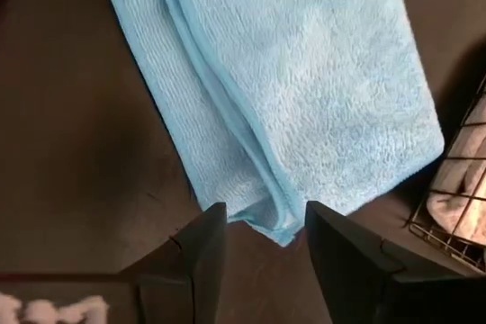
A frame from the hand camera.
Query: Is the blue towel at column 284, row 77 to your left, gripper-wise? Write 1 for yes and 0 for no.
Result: 0
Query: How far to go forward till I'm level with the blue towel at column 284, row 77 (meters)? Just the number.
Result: 0.067
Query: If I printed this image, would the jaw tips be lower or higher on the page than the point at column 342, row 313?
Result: higher
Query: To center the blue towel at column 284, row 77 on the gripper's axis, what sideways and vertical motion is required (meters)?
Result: 0.015 right; 0.044 up
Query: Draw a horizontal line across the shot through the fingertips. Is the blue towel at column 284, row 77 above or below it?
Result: above
